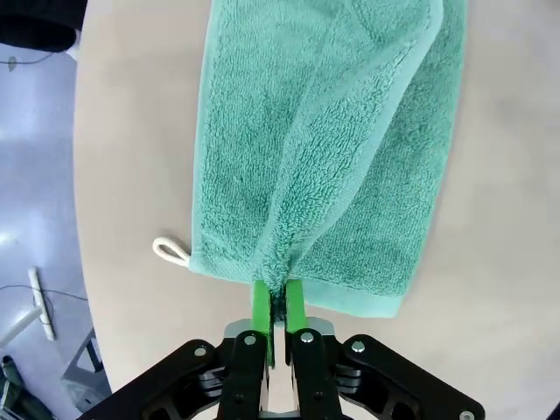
The spot at pixel (536,176) or the spot at pixel (53,313), farther from camera?
[1] the spot at pixel (53,313) [2] the spot at pixel (536,176)
Answer: 1
The spot at pixel (457,368) or the spot at pixel (384,171), farther from camera?
[1] the spot at pixel (457,368) [2] the spot at pixel (384,171)
Answer: 1
depth of the spot at pixel (111,81)
[1] 0.200 metres [2] 0.052 metres [3] 0.102 metres
Answer: 1
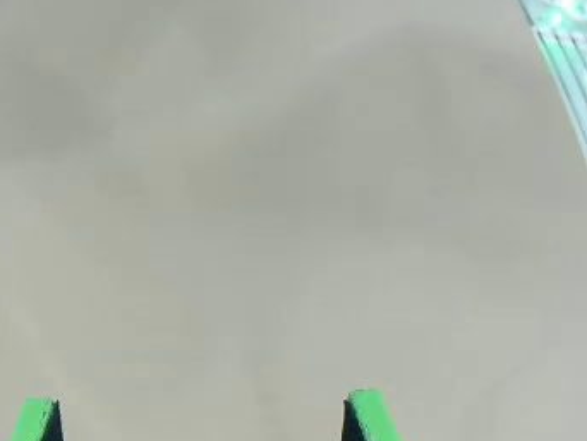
The spot at pixel (445,392) or the spot at pixel (48,119), farther from camera?
[1] the spot at pixel (48,119) [2] the spot at pixel (445,392)
Answer: 1
The spot at pixel (242,11) or the spot at pixel (67,246), farther from camera?
[1] the spot at pixel (242,11) [2] the spot at pixel (67,246)
Answer: 1
depth of the spot at pixel (404,253)
[1] 0.202 metres [2] 0.293 metres [3] 0.425 metres [4] 0.139 metres
Answer: 3
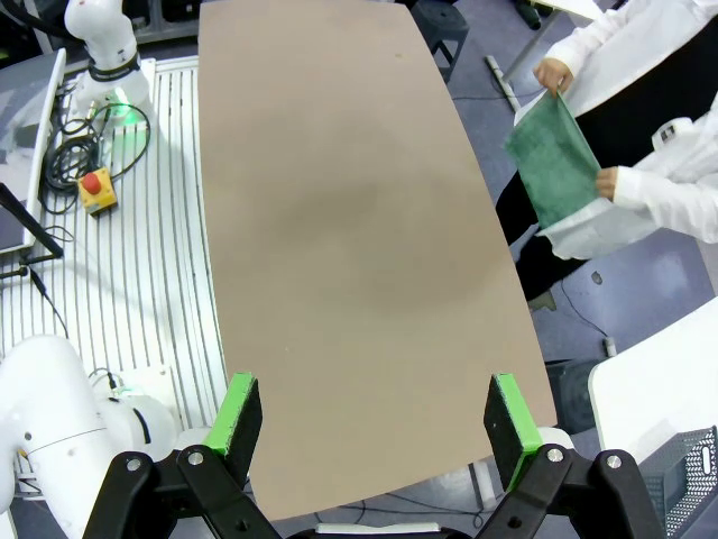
The spot at pixel (250,268) or the spot at pixel (706,273), farther from camera?
[1] the spot at pixel (706,273) [2] the spot at pixel (250,268)
Answer: 1
The spot at pixel (351,451) or the spot at pixel (426,215), farther from camera?
[1] the spot at pixel (351,451) [2] the spot at pixel (426,215)
Answer: 2
depth of the spot at pixel (453,161)
[1] 0.865 metres [2] 1.756 metres
Answer: 1
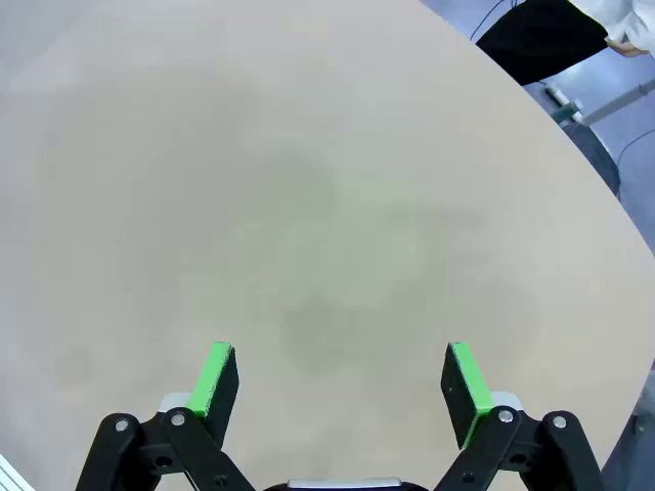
The spot at pixel (129,166) or the spot at pixel (591,154), farther from camera?
[1] the spot at pixel (129,166) [2] the spot at pixel (591,154)
Answer: 2
The spot at pixel (642,217) or the spot at pixel (570,337), farther from camera?
[1] the spot at pixel (570,337) [2] the spot at pixel (642,217)
Answer: 2
depth of the spot at pixel (594,384)
[1] 0.150 metres [2] 0.297 metres
Answer: 2
